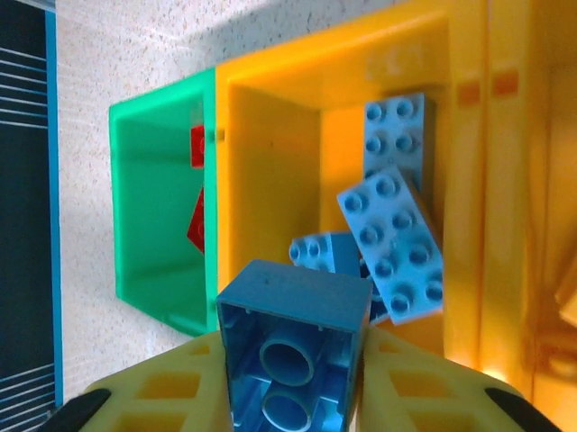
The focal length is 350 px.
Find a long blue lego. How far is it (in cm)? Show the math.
Location: (391, 231)
Opposite edges: (367, 179), (429, 313)
Span in pixels = √((429 − 367)² + (313 − 179)²) = 148 px
True span ≈ 6.3 cm
Depth = focal length × true span / span in pixels = 350 × 6.3 / 148 = 14.9 cm
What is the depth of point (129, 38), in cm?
38.8
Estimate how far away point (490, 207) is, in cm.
10.1
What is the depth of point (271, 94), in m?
0.186
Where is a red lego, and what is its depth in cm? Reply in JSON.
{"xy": [195, 234], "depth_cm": 28.4}
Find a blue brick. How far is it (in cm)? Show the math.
Location: (293, 321)
Opposite edges: (222, 341), (357, 363)
Span in pixels = √((357 − 222)² + (363 − 341)²) = 137 px
True span ≈ 3.0 cm
Depth = focal length × true span / span in pixels = 350 × 3.0 / 137 = 7.7 cm
